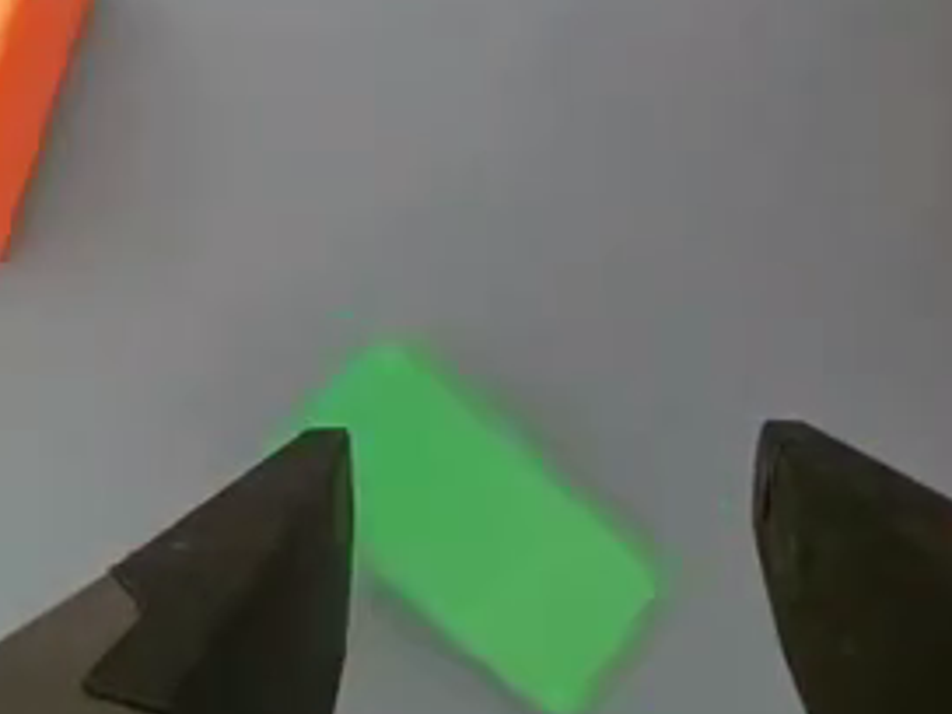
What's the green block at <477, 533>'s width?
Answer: Looks like 1.2 inches.
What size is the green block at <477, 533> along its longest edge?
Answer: It's 2.4 inches long.
